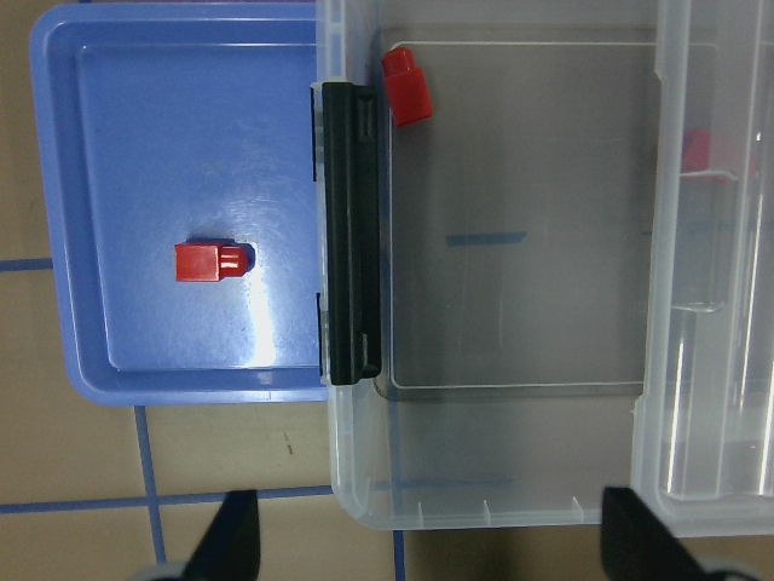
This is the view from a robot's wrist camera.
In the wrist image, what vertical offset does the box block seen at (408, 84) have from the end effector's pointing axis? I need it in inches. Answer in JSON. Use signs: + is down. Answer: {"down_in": -7.6}
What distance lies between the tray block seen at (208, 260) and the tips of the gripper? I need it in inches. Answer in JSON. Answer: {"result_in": 14.5}
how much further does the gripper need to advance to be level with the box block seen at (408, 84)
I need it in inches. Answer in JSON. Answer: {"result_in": 12.2}
